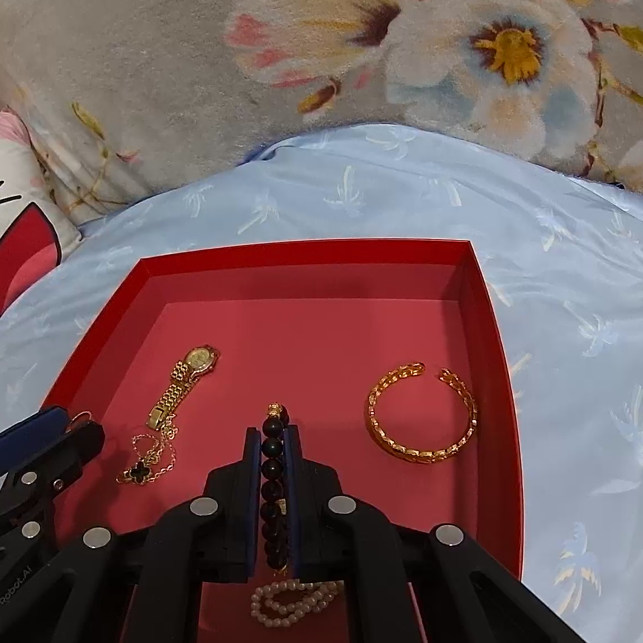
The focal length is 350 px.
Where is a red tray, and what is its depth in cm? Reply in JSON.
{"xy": [309, 322], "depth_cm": 23.1}
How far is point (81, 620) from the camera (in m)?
0.039
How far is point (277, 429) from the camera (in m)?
0.120
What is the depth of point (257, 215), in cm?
30.7
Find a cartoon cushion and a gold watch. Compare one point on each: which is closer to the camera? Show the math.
Cartoon cushion: at (12, 231), depth ≈ 34.9 cm
Gold watch: at (201, 360), depth ≈ 22.5 cm
Depths: 22.5 < 34.9
Closer to the camera: gold watch
